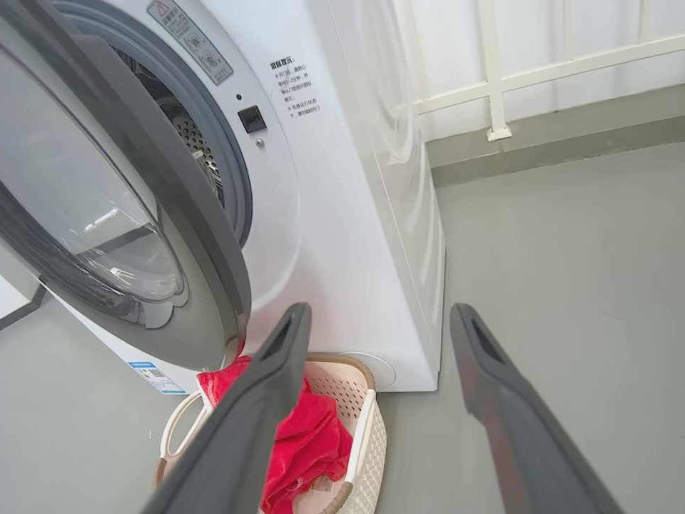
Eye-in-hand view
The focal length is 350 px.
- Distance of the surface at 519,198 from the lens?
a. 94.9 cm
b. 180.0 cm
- a
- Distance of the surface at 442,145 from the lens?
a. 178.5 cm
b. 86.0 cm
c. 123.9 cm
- c
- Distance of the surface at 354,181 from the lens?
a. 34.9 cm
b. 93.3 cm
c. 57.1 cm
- a
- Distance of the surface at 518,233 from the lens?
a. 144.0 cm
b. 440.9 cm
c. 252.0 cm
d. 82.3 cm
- d
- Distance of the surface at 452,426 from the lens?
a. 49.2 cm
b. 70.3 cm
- a
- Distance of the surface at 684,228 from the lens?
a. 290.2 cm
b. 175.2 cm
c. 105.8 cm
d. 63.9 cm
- d
